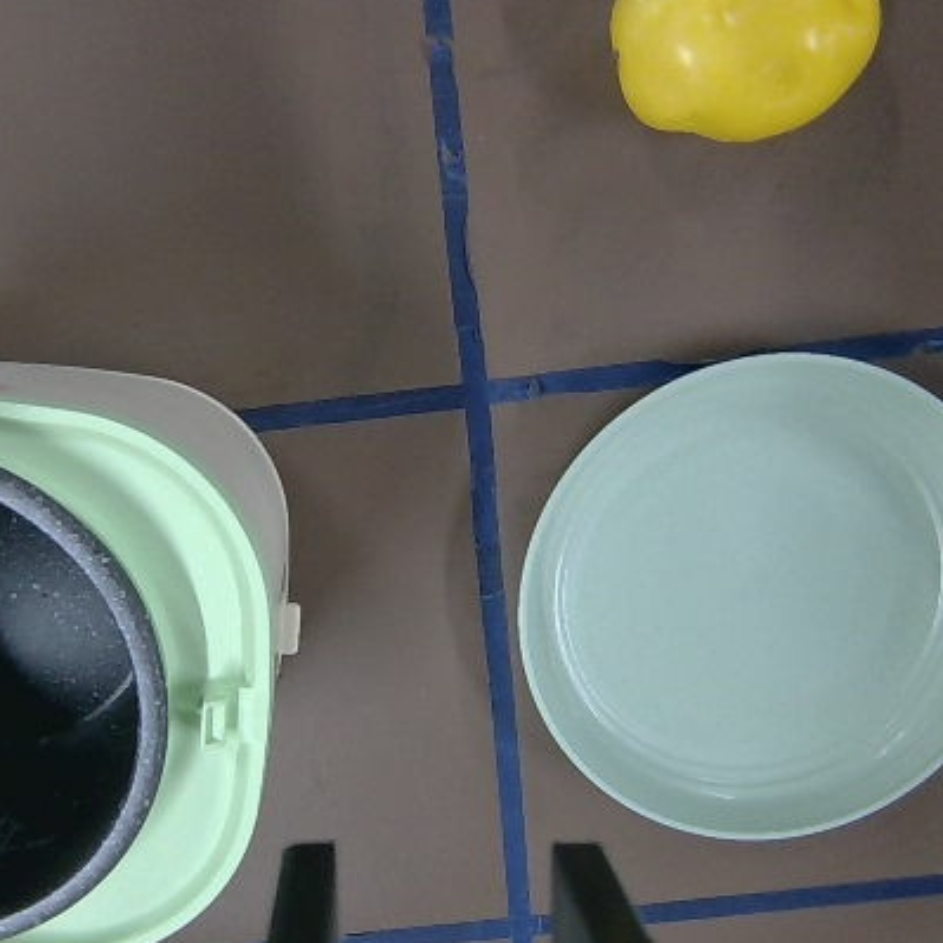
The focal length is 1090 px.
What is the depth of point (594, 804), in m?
0.478
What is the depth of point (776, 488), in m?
0.439
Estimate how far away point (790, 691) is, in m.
0.457
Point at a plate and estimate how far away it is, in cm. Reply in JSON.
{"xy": [774, 589], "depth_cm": 44.9}
